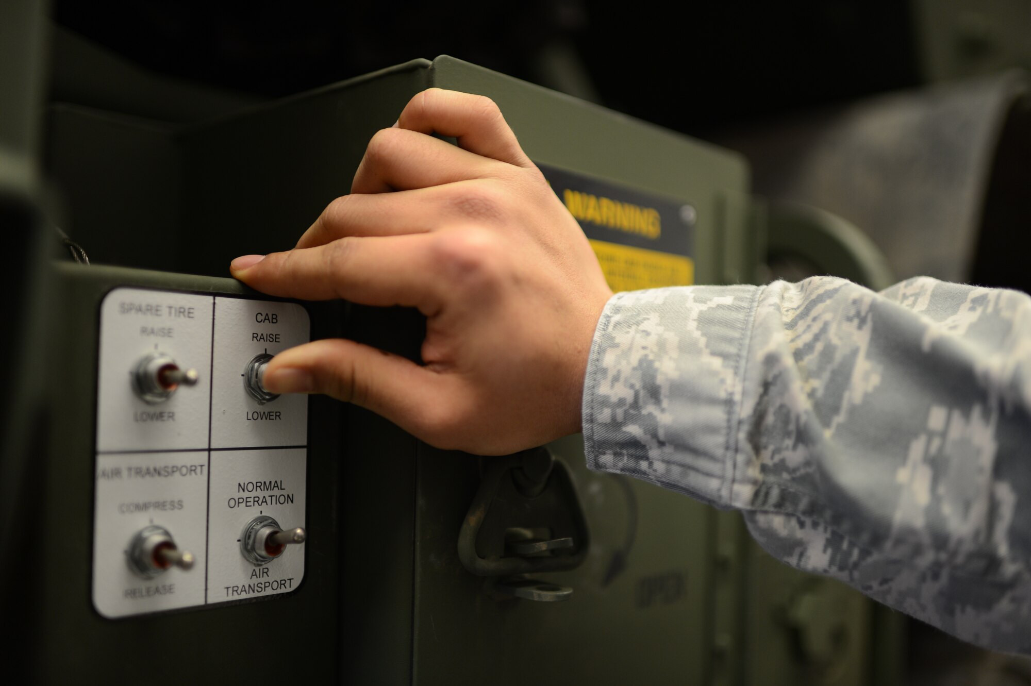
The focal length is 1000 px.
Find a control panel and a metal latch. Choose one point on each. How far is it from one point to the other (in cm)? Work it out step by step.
Control panel: pixel (195, 452), depth: about 35.6 cm
Metal latch: pixel (524, 526), depth: about 41.5 cm
Difference across the image: about 12.3 cm
Depth difference = 41.5 - 35.6 = 5.9 cm
Distance = sqrt(difference across the image^2 + depth difference^2) = sqrt(12.3^2 + 5.9^2) = 13.6 cm
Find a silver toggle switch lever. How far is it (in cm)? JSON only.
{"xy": [155, 552], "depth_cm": 34.1}
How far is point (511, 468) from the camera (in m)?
0.406
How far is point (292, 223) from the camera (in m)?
0.435
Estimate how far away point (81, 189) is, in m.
0.501
